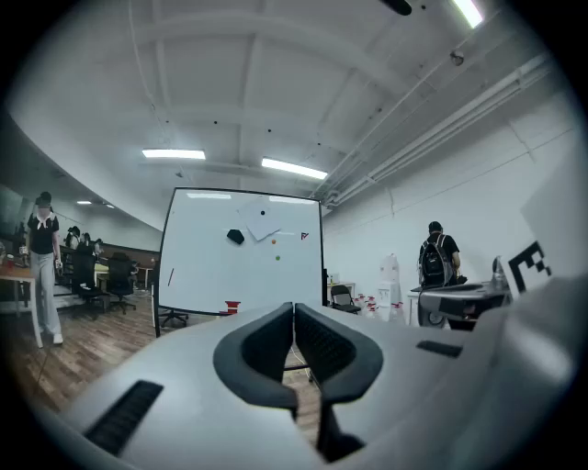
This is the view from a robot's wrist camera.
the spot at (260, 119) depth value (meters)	2.191
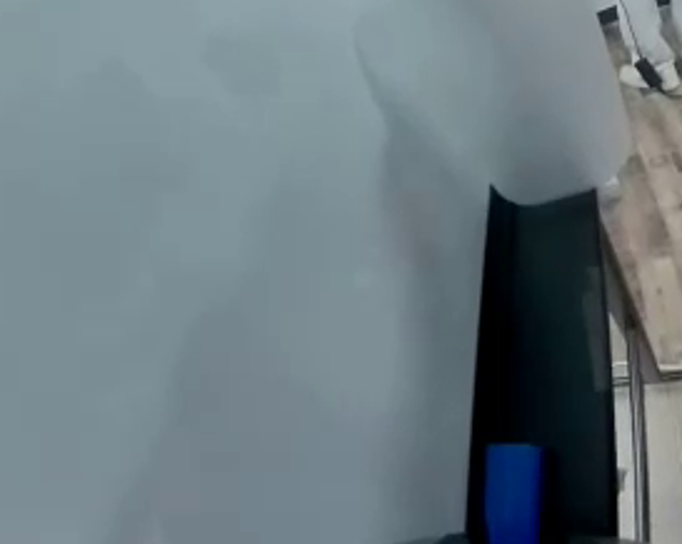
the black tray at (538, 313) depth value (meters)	0.128
